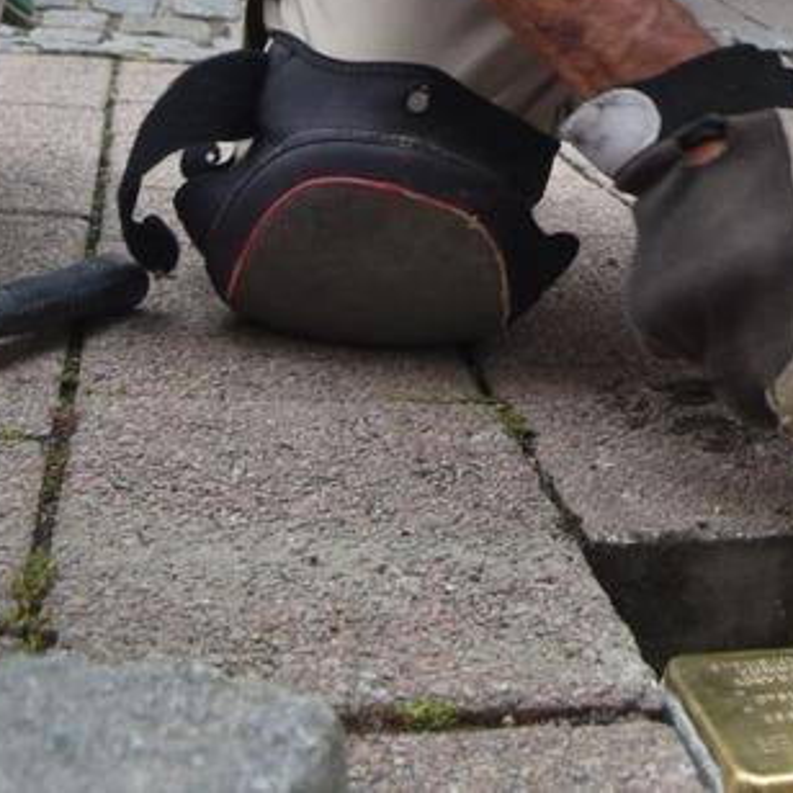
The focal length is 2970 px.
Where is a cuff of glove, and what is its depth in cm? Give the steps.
Position in the image: (678, 106)
Edge pixels: (572, 145), (791, 68)
Size in pixels = √((791 - 572)² + (145 - 68)²) = 232 px
Real size ≈ 10.1 cm
Distance = focal length · real size / size in pixels = 2970 · 10.1 / 232 = 129.3 cm
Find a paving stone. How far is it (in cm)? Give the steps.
Position in the image: (335, 554)
Edge pixels: (68, 498), (629, 637)
Size in pixels = √((629 - 68)² + (637 - 498)²) = 578 px
Real size ≈ 23.8 cm
Distance = focal length · real size / size in pixels = 2970 · 23.8 / 578 = 122.3 cm
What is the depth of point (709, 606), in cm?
129.1
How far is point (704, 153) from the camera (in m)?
1.28
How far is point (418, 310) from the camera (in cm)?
148.7
